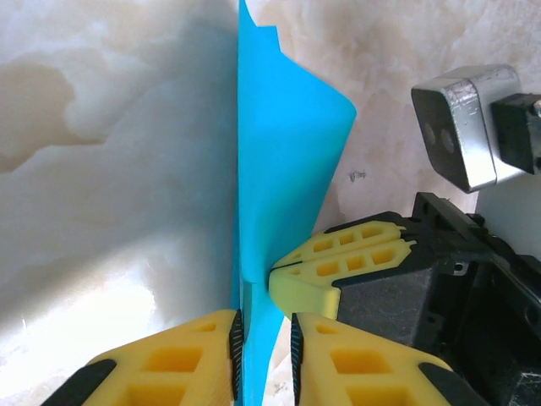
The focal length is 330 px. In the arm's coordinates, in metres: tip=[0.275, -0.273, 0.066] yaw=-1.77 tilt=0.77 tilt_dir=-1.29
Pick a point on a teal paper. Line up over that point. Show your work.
Teal paper: at (296, 120)
Spot straight below the gripper: (182, 278)
Error right in the picture ~ 0.054 m
Error up in the picture ~ 0.065 m
Picture right, in the arm's axes = (cos(yaw), sin(yaw)) = (cos(-1.77), sin(-1.77)) = (-0.198, -0.980)
Picture up, in the arm's axes = (-sin(yaw), cos(yaw)) = (0.980, -0.198)
Move = error right * picture right + error up * picture up = 0.054 * (-0.198, -0.980) + 0.065 * (0.980, -0.198) = (0.053, -0.066) m
New position = tip + move = (0.275, -0.273) + (0.053, -0.066) = (0.328, -0.339) m
Length of the move = sqrt(0.053**2 + (-0.066)**2) = 0.085 m
Lined up to begin with (within 0.02 m)? 0.085 >= 0.02, so no
